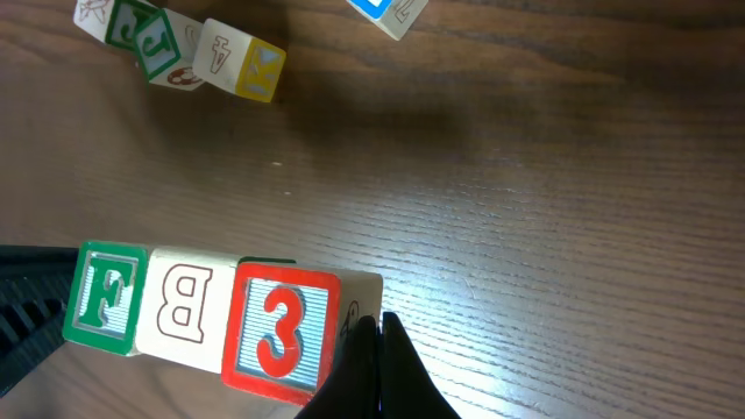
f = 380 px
Input: What translation, sideways and vertical only, points the jaws at the pale block at pixel x=239, y=63? Tell me briefly.
Output: Roughly 63 mm to the left and 59 mm up.
Input: The green-faced cube at pixel x=101, y=315 closer than 53 mm to the fingertips?
Output: no
Input: how far do the fingers have to go forward to get to the pale block at pixel x=239, y=63
Tell me briefly.
Output: The pale block at pixel x=239, y=63 is 121 mm ahead.
